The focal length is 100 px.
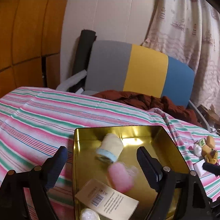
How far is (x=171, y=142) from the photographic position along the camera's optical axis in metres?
0.260

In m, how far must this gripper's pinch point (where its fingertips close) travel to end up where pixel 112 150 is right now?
0.114

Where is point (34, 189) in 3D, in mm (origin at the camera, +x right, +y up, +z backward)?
(-49, -51, -40)

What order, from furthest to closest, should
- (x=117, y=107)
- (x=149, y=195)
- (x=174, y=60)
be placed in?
(x=174, y=60)
(x=117, y=107)
(x=149, y=195)

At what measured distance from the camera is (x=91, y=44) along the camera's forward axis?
93.3 cm

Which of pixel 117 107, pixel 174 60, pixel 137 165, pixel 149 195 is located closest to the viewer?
pixel 149 195

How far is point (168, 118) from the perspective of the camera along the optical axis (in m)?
0.436

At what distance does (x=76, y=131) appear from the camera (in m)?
0.245

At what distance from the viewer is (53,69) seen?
109.7 centimetres

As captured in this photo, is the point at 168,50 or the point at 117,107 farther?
the point at 168,50

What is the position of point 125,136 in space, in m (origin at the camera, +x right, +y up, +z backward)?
(0.049, -0.081, -0.307)

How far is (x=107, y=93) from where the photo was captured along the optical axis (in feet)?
2.428

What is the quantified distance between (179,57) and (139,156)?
1.321 metres

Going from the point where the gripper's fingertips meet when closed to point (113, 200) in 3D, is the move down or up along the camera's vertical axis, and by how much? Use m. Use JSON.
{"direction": "down", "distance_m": 0.096}

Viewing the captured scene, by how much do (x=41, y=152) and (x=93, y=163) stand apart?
0.143m

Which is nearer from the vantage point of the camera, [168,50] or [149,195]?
[149,195]

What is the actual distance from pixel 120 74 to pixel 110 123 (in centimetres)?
67.9

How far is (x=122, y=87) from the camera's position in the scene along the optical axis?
3.148ft

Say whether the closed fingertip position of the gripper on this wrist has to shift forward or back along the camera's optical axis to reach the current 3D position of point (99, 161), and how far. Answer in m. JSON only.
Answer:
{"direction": "forward", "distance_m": 0.107}

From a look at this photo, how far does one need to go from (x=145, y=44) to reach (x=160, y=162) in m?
1.148

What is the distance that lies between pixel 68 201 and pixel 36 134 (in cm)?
22.2

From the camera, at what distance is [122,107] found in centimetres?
46.2

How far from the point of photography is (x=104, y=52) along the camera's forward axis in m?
0.888

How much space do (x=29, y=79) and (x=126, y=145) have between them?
98.8 cm

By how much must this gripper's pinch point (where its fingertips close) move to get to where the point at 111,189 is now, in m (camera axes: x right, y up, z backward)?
(0.014, -0.085, -0.008)

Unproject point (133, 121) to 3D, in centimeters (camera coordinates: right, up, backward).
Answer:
(9.2, -4.3, -39.8)

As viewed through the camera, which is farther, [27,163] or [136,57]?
[136,57]
